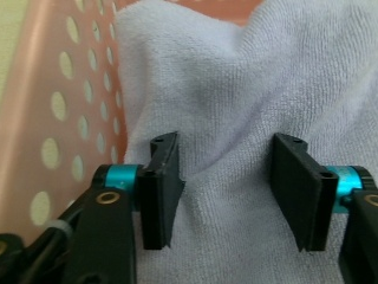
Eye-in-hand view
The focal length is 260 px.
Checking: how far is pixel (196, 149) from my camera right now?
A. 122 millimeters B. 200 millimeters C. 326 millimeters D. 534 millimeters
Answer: A.
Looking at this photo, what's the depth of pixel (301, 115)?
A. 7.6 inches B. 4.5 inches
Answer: B.
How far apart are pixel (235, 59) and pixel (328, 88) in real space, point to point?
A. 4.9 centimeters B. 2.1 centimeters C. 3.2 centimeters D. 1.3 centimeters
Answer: A.
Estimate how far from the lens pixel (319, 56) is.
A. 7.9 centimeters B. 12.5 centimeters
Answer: B.
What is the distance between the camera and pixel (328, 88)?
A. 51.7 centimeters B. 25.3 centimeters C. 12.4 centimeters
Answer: C.
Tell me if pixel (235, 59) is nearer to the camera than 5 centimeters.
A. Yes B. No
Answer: B.
